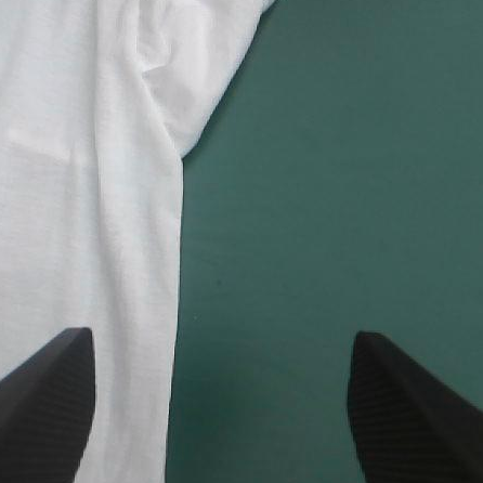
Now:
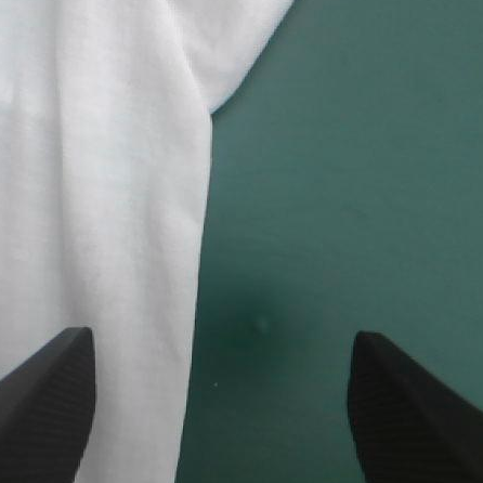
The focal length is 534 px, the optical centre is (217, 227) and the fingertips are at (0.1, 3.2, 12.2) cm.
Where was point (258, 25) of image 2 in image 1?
[204, 108]
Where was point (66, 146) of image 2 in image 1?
[101, 180]
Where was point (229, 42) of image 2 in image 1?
[188, 118]
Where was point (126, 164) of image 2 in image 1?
[135, 187]
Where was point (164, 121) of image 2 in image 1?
[154, 162]
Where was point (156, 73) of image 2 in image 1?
[149, 136]
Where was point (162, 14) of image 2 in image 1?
[151, 106]
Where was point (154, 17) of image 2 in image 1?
[146, 108]
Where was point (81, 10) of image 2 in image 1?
[108, 107]
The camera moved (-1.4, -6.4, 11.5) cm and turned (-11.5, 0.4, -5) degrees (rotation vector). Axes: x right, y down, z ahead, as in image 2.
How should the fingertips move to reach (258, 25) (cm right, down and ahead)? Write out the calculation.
In image 1: (204, 108)
Lens distortion: small
With the camera's turn undone = (204, 108) rotated by (11.5, -0.4, 5) degrees = (215, -12)
Shift in x = 215 − 258 = -43 px
Pixels from centre = 215 − 217 = -2 px
Depth = (focal length × move right − pixels from centre × move ahead) ÷ shift = (534 × (-1.4) − (-2) × 11.5) ÷ (-43) = (-747.6 − (-23)) ÷ (-43) = -724.6 ÷ (-43) = 16.9 cm
Right of the camera = (x − centre x) × depth ÷ focal length = (258 − 217) × 16.9 ÷ 534 = 1.3 cm
Down from the camera = (y − centre y) × depth ÷ focal length = (25 − 227) × 16.9 ÷ 534 = -6.4 cm
Offset = (right, down, depth) − fingertips = (1.3, -6.4, 16.9) − (0.1, 3.2, 12.2) = (1.2, -9.6, 4.7) cm
Would closing now pinch that exact spot? no
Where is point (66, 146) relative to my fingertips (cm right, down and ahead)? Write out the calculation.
In image 1: (101, 180)
Lens distortion: small
With the camera's turn undone = (101, 180) rotated by (11.5, -0.4, 5) degrees = (102, 58)
Shift in y = 58 − 146 = -88 px
Pixels from centre = 58 − 227 = -169 px
Depth = (focal length × move down − pixels from centre × move ahead) ÷ shift = (534 × (-6.4) − (-169) × 11.5) ÷ (-88) = (-3417.6 − (-1943.5)) ÷ (-88) = -1474.1 ÷ (-88) = 16.8 cm
Right of the camera = (x − centre x) × depth ÷ focal length = (66 − 217) × 16.8 ÷ 534 = -4.8 cm
Down from the camera = (y − centre y) × depth ÷ focal length = (146 − 227) × 16.8 ÷ 534 = -2.5 cm
Offset = (right, down, depth) − fingertips = (-4.8, -2.5, 16.8) − (0.1, 3.2, 12.2) = (-4.9, -5.7, 4.6) cm
Would closing now pinch that exact spot? no
